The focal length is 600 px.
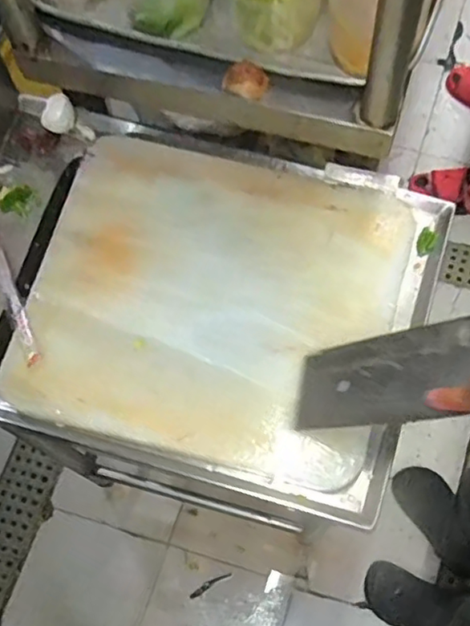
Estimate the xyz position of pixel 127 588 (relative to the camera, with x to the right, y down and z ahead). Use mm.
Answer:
(-247, 631, 1284)

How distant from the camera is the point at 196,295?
26.57 inches

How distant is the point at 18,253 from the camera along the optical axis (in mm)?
728

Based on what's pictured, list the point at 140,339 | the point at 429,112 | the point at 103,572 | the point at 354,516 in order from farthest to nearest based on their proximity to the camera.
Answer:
the point at 429,112 → the point at 103,572 → the point at 140,339 → the point at 354,516

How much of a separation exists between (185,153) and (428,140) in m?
1.22

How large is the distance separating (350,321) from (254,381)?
124mm

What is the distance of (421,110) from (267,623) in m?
1.48

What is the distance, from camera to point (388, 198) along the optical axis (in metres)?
0.73

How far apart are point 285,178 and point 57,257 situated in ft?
0.89

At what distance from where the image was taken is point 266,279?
2.227 feet

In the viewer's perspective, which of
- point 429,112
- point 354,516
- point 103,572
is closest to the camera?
point 354,516

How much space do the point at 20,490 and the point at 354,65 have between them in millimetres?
1129

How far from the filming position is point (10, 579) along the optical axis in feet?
4.14

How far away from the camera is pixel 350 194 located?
28.20 inches

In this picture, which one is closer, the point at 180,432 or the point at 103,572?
the point at 180,432

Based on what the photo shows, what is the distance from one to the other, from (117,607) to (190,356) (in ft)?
2.96

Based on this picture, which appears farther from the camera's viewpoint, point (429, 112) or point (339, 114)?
point (429, 112)

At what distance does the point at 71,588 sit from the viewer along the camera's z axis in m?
1.27

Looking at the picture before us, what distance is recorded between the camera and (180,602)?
3.959ft

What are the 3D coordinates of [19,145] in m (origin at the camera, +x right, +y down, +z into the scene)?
(-0.255, -0.187, 0.796)

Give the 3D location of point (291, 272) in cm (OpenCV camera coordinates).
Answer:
(6.4, -3.7, 68.0)

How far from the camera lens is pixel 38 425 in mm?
638

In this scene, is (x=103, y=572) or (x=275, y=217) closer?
(x=275, y=217)
